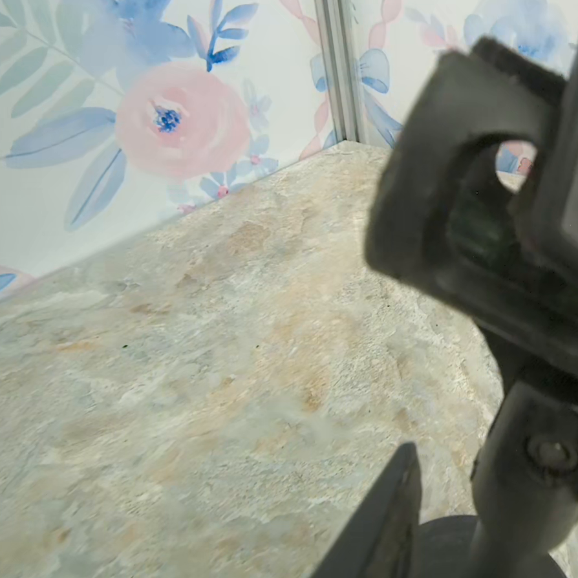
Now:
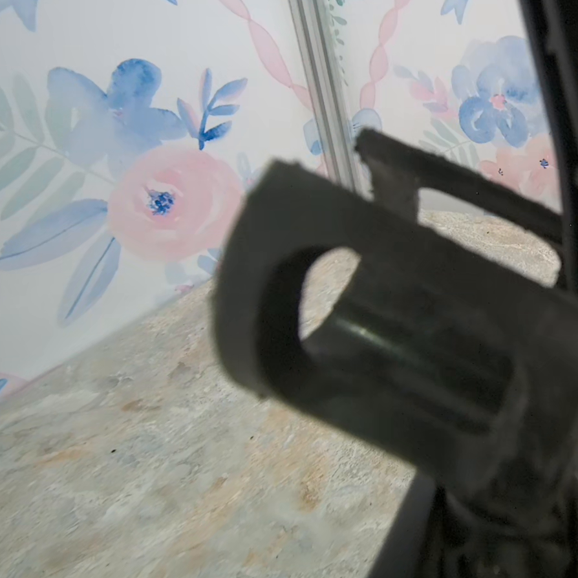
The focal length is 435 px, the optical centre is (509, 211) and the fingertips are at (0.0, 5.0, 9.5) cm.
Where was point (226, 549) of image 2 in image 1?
[235, 437]
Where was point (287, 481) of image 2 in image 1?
[291, 386]
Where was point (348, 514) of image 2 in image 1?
[348, 418]
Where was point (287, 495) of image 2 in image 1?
[291, 397]
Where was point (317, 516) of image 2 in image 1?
[319, 417]
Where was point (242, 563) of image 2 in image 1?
[250, 449]
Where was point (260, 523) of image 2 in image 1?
[266, 418]
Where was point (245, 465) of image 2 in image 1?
[251, 369]
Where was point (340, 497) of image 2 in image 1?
[341, 403]
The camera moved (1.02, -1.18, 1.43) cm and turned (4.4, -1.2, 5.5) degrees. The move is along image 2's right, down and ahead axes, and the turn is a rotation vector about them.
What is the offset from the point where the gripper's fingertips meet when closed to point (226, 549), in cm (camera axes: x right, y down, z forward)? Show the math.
In image 1: (235, 437)
Lens distortion: small, but non-square pixels can throw off triangulation
Estimated depth ≈ 23.2 cm
Right of the camera ≈ -15.1 cm
Down from the camera ≈ 16.9 cm
From the fingertips = (right, down, depth) - fingertips = (-15.1, 16.9, 23.2) - (0.0, 5.0, 9.5) = (-15.1, 11.9, 13.7) cm
Between the fingers? no
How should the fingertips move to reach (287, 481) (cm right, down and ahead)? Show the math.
In image 1: (291, 386)
Lens distortion: small, but non-square pixels can throw off triangulation
Estimated depth ≈ 26.4 cm
Right of the camera ≈ -13.5 cm
Down from the camera ≈ 15.4 cm
From the fingertips = (right, down, depth) - fingertips = (-13.5, 15.4, 26.4) - (0.0, 5.0, 9.5) = (-13.5, 10.4, 16.9) cm
Between the fingers? no
